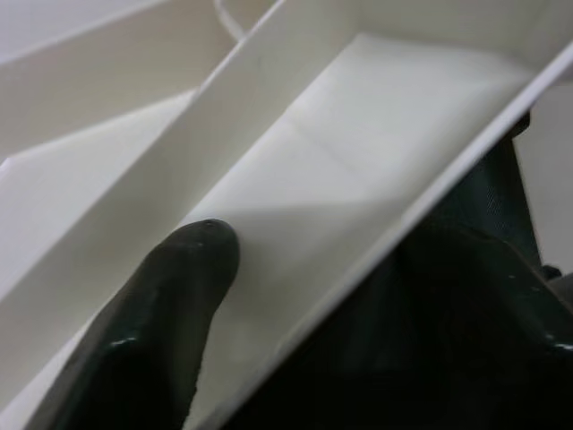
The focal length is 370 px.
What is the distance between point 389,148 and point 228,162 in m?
0.047

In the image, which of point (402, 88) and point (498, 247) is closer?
point (498, 247)

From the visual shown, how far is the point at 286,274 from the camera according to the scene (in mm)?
95

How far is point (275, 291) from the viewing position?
0.094m

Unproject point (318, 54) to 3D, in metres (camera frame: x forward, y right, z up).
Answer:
(0.106, 0.009, 0.047)

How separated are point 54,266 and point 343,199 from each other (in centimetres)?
7.9

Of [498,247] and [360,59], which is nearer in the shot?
[498,247]

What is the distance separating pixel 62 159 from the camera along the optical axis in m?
0.143

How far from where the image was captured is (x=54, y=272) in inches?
3.78

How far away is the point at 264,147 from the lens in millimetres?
110

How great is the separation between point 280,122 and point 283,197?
0.080 ft

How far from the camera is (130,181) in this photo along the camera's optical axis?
0.097 meters

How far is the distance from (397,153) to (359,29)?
0.043 metres

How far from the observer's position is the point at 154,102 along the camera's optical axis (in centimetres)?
13.6

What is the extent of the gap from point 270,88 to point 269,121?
10 mm

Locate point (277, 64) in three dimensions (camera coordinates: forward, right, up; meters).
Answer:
(0.099, -0.003, 0.041)

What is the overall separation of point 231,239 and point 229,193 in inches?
0.64

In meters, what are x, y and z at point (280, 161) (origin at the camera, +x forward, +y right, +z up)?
(0.107, -0.002, 0.016)

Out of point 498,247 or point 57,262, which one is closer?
point 498,247

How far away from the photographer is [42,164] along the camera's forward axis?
0.145m

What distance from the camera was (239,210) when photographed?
106mm
